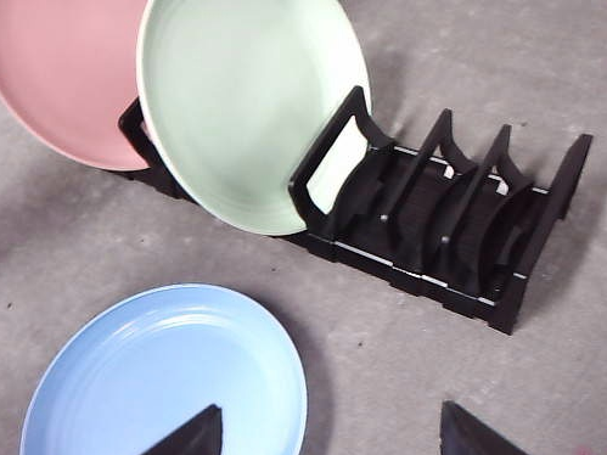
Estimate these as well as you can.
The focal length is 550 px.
[INFO] L/R offset from the fingertips to the blue plate at <174, 352>: left by 4.6 in
[INFO] L/R offset from the fingertips to the black rack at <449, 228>: right by 2.9 in
[INFO] L/R offset from the fingertips to the green plate at <243, 79>: left by 2.4 in
[INFO] L/R offset from the fingertips to the pink plate at <57, 55>: left by 8.6 in
[INFO] forward reach from the jaw tips to the black rack: 9.0 in
[INFO] the green plate at <243, 79> along-axis offset from the gripper tips: 12.8 in
[INFO] the blue plate at <174, 352> observed depth: 16.2 in
